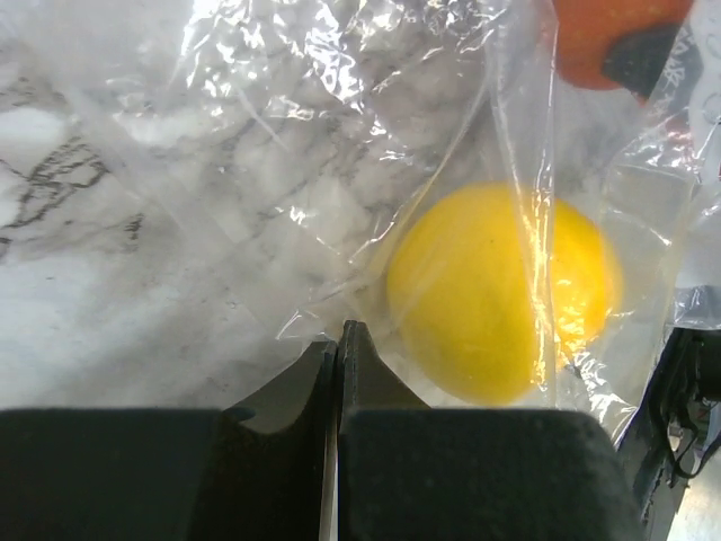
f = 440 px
Prompt: what is distance between the glossy yellow lemon at (496, 293) and the spot at (276, 384)
Response: 7.1 centimetres.

Prompt: How far from the spot at (204, 230) is the spot at (514, 267)?
Response: 9.5 centimetres.

Prompt: Camera distance of the glossy yellow lemon at (496, 293)?
Response: 12.9 centimetres.

